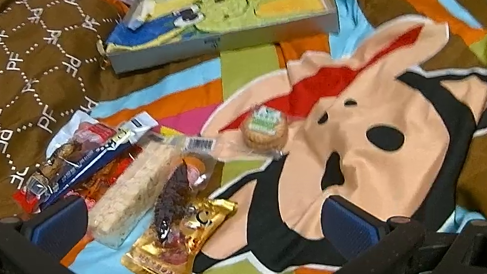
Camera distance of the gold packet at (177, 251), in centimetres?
About 29.6 centimetres.
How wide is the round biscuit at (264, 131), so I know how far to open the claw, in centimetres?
About 5.3 centimetres.
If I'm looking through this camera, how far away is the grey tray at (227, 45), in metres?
About 0.517 metres from the camera.
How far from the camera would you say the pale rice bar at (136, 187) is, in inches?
The camera is 13.6 inches from the pale rice bar at (136, 187).
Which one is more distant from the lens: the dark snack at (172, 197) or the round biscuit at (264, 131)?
The more distant is the round biscuit.
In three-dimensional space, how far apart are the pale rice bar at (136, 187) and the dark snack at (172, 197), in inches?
I'd say 1.6 inches.
